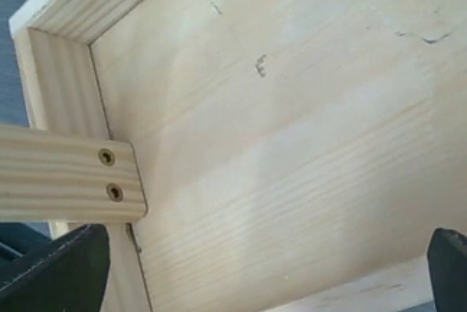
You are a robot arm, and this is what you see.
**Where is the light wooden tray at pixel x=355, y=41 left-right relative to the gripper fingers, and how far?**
right 4.0cm

